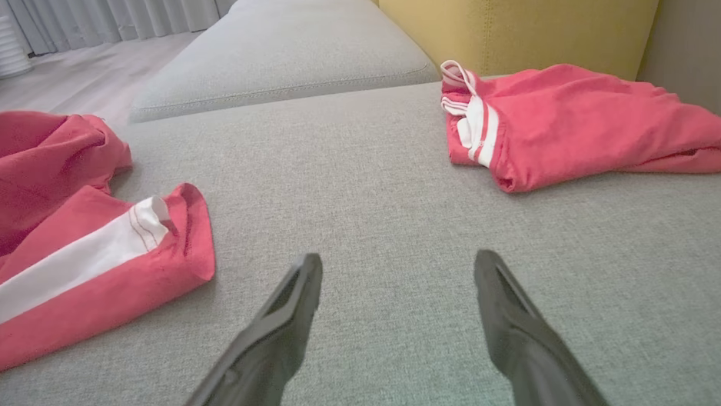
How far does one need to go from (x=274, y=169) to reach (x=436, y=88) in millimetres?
233

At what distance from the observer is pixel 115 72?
257.5cm

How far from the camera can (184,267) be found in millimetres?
194

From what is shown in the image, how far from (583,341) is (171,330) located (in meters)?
0.198

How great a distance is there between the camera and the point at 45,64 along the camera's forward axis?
3142 millimetres

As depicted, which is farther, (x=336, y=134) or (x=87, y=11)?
(x=87, y=11)

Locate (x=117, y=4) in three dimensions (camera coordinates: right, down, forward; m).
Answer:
(-2.067, -1.683, 3.470)

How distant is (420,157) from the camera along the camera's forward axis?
11.56 inches

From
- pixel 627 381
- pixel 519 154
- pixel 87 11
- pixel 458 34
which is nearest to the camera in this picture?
pixel 627 381

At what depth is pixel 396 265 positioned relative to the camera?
207 mm

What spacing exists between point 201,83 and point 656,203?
67.7 centimetres

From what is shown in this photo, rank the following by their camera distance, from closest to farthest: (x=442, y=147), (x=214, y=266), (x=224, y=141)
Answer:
(x=214, y=266) < (x=442, y=147) < (x=224, y=141)

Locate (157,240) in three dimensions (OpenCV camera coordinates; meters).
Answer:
(-0.105, 0.020, 0.204)

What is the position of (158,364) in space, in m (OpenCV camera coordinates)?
(-0.093, 0.075, 0.176)

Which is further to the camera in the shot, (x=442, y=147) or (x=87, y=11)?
(x=87, y=11)

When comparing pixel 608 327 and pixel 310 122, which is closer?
pixel 608 327

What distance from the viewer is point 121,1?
346.5 cm

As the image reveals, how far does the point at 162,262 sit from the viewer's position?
0.194 meters

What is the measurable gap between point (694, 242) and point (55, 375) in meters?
0.341

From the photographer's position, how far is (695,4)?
1.716 ft

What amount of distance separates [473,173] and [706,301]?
5.99 inches

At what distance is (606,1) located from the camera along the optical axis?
1.823 feet

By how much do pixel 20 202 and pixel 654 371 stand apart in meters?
0.350
